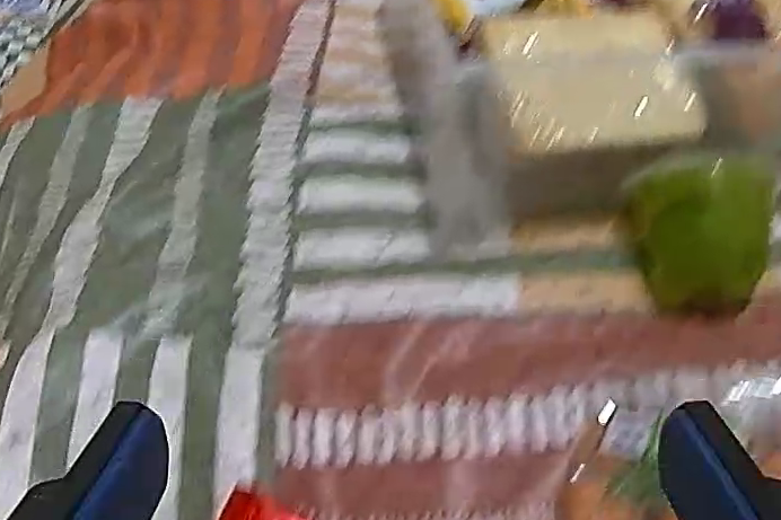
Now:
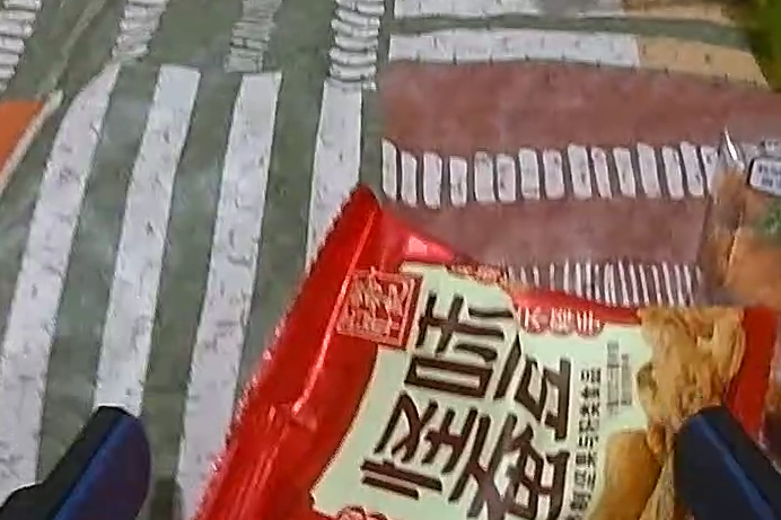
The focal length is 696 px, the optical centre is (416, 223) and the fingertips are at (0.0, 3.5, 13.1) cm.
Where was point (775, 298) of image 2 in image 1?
out of view
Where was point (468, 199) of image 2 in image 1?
[351, 459]
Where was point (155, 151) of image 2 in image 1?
[86, 420]
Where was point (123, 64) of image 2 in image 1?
[55, 330]
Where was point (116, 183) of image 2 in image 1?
[57, 448]
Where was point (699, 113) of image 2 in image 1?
[573, 355]
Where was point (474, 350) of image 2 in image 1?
out of view
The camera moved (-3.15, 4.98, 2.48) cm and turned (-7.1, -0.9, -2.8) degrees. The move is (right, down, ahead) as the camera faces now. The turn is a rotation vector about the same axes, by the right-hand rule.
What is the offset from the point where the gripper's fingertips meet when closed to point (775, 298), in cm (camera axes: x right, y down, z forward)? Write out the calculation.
Same point in image 1: out of view, so can't triangulate
Depth by eye ≈ 14.1 cm
Right of the camera ≈ 8.1 cm
Down from the camera ≈ 1.7 cm
Offset = (right, down, depth) - fingertips = (8.1, 1.7, 14.1) - (0.0, 3.5, 13.1) = (8.1, -1.8, 1.0) cm
Would the fingertips close on that exact spot? no
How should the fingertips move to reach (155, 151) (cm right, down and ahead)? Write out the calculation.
Same point in image 1: (86, 420)
Lens distortion: too large to triangulate
Depth by eye ≈ 17.4 cm
Right of the camera ≈ -6.9 cm
Down from the camera ≈ -1.9 cm
Offset = (right, down, depth) - fingertips = (-6.9, -1.9, 17.4) - (0.0, 3.5, 13.1) = (-6.9, -5.4, 4.3) cm
Would the fingertips close on that exact spot? no
